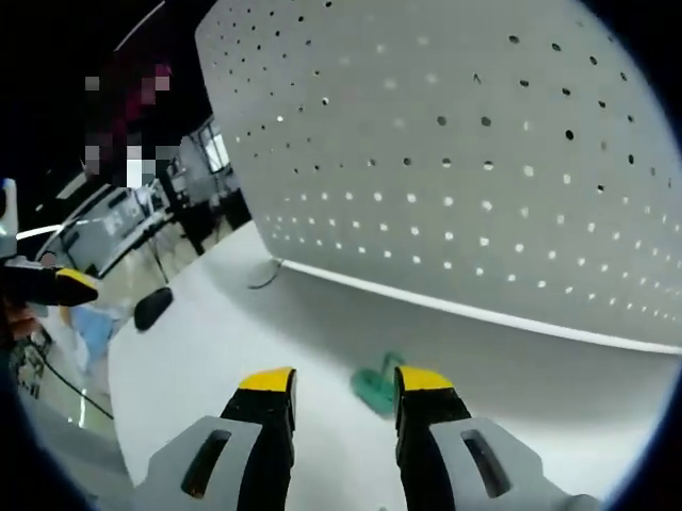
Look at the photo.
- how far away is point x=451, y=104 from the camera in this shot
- 9.1 cm
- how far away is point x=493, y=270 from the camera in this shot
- 13.7 cm
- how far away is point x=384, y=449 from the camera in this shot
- 10.6 cm
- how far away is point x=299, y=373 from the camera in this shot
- 16.9 cm
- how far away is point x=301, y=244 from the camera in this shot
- 25.4 cm
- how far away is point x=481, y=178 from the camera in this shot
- 10.8 cm
